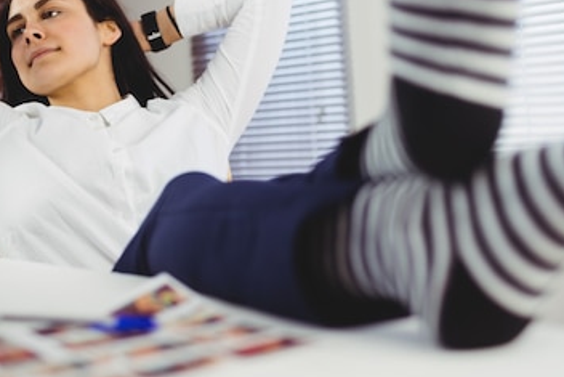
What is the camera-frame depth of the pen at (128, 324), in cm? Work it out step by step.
Opposite edges: (92, 325), (156, 324)
Real size across the line of sight ≈ 5.7 cm
Apparent size = √((156 − 92)² + (325 − 324)²) = 64 px
Focal length ≈ 770 px
Distance = focal length × real size / apparent size = 770 × 5.7 / 64 = 68.6 cm
